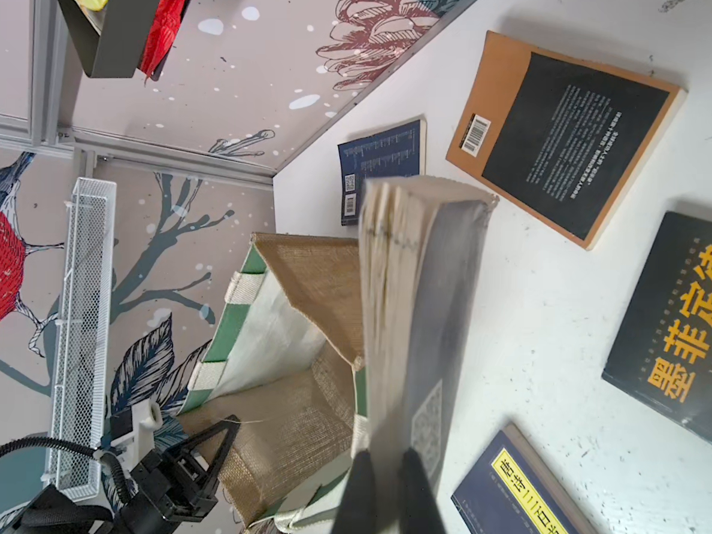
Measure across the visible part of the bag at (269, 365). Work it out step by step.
True size ≈ 30.4 cm
Endpoints: (263, 234), (278, 527)
Apparent size = √((278 − 263)² + (527 − 234)²) = 293 px
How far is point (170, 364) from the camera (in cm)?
76.6
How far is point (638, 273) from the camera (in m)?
0.36
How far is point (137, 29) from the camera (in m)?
0.34
